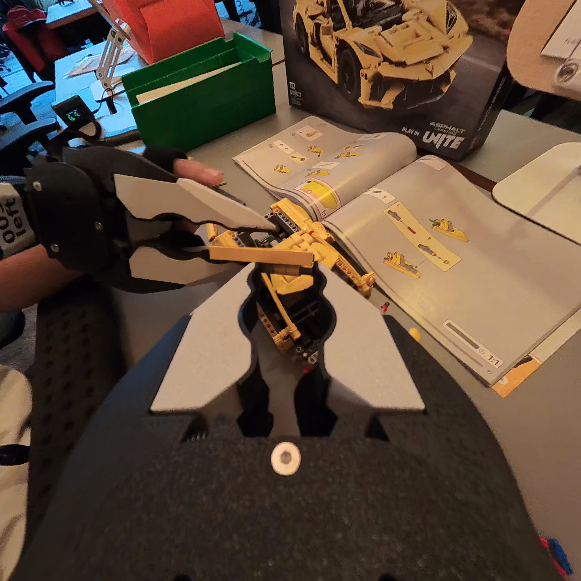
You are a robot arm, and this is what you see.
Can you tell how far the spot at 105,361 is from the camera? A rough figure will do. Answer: Seen from the camera, the spot at 105,361 lies at a depth of 0.27 meters.
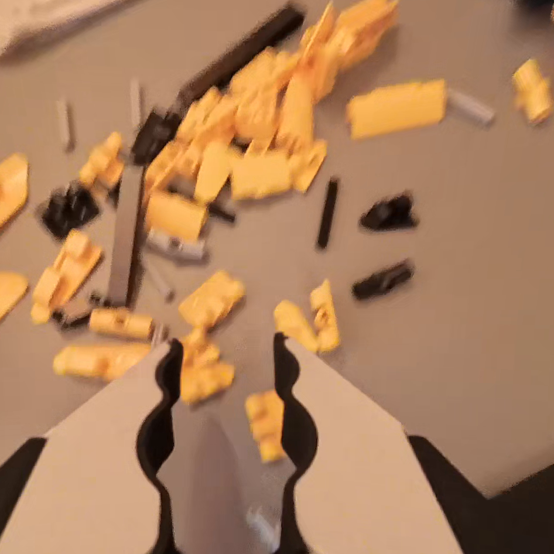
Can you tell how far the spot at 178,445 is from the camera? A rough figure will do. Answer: Seen from the camera, the spot at 178,445 lies at a depth of 0.17 meters.
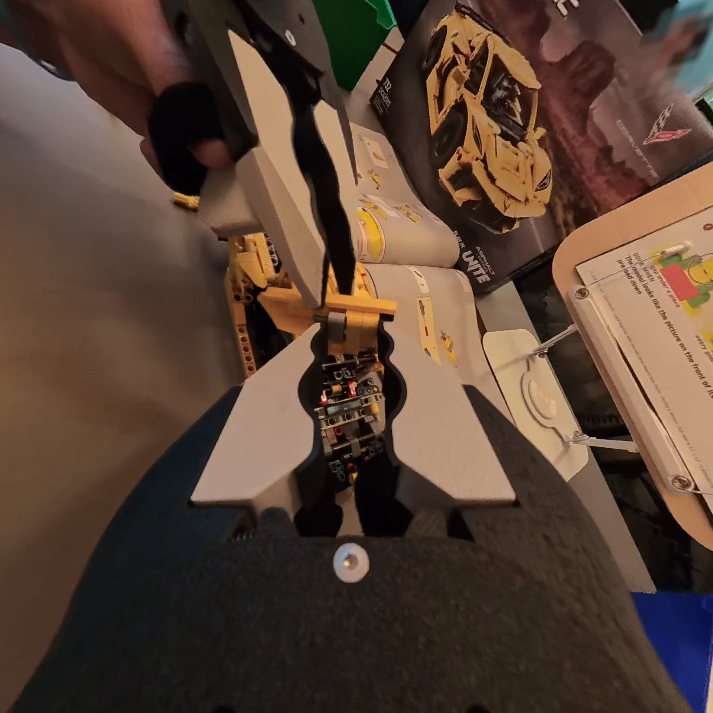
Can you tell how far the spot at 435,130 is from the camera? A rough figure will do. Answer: Seen from the camera, the spot at 435,130 lies at a depth of 0.44 meters.
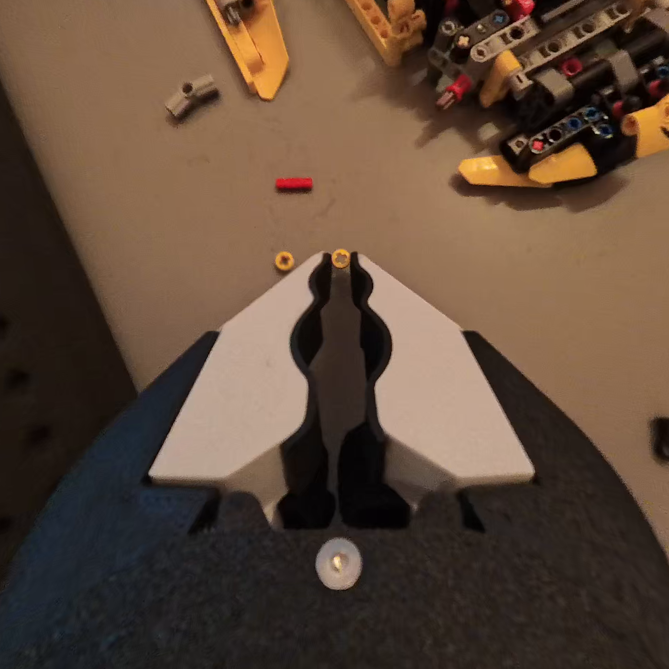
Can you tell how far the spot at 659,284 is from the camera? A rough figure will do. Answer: Seen from the camera, the spot at 659,284 lies at a depth of 0.15 meters.
